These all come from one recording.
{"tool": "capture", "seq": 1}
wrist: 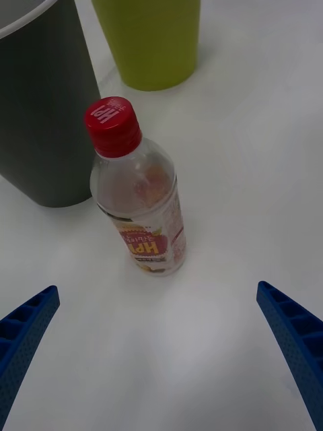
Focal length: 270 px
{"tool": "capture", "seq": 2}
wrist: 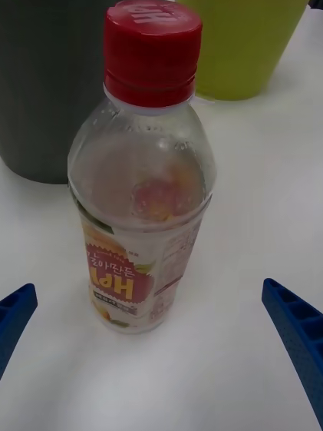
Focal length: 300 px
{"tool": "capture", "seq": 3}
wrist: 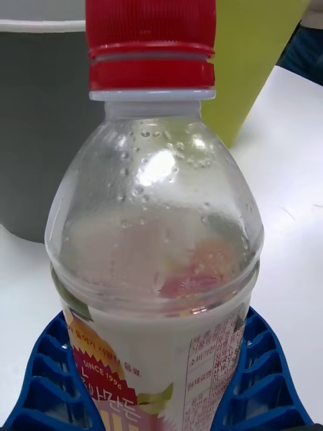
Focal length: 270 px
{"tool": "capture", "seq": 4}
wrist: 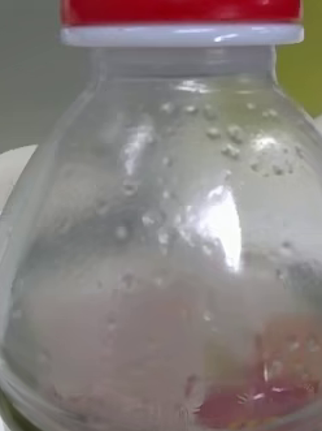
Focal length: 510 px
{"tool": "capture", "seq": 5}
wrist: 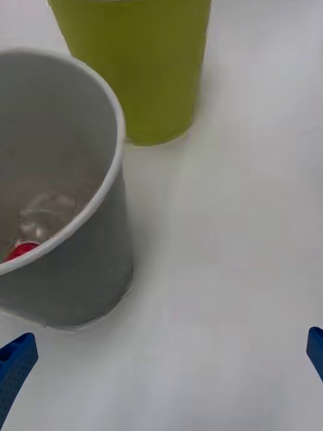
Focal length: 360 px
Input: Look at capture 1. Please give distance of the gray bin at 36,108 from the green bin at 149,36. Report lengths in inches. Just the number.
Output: 10.2
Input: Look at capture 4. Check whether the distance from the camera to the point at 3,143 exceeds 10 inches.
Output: yes
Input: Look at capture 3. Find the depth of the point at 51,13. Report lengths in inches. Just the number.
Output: 10.7
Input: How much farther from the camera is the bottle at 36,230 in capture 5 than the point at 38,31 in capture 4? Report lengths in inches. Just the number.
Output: 3.3
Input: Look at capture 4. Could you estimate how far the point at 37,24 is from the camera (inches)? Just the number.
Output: 13.9
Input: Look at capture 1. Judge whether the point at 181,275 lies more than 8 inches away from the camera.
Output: yes
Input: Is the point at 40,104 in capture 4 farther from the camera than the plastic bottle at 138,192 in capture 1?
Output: yes
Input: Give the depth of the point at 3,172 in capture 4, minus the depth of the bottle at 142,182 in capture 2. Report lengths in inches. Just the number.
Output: 12.6
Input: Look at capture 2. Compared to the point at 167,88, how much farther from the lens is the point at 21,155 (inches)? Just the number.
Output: 7.6
